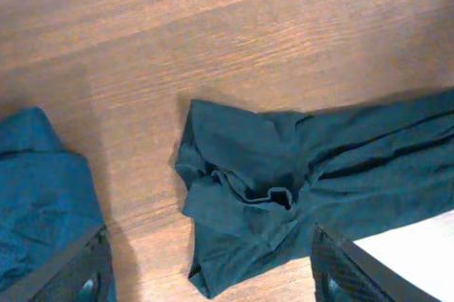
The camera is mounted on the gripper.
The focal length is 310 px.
Operator: Estimate the left/right move needed to align the gripper with the dark fabric at pixel (363, 169). I need it in millimeters. Just the number. Positive means right.
Robot: 190
Operator: Which way is the navy garment at pixel (3, 205) from the fingertips, left or right, and how far, in millimeters? Just the number. Positive means right.
Robot: -252
Operator: How much does the wrist need to advance for the fingertips to be even with the dark fabric at pixel (363, 169), in millimeters? Just the number.
Robot: 258
Operator: Along the gripper's pointing direction, how far is the fingertip plane from the navy garment at pixel (3, 205), in millimeters? Just the number.
Robot: 221
